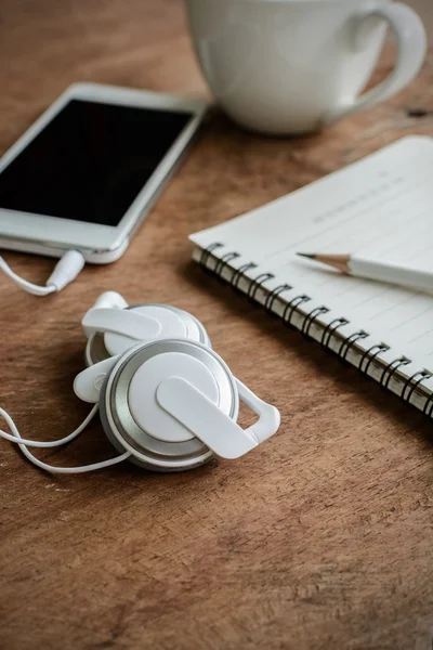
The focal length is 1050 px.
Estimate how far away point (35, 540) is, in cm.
34.7
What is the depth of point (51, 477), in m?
0.366
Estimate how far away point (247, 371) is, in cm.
40.2
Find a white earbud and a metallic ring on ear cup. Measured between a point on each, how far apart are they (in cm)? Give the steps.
White earbud: at (173, 404), depth ≈ 35.4 cm
Metallic ring on ear cup: at (143, 438), depth ≈ 35.4 cm
Gap across the image ≈ 1.5 cm
Depth gap = 35.4 − 35.4 = 0.0 cm
Distance = √(gap across the image² + depth gap²) = √(1.5² + 0.0²) = 1.5 cm
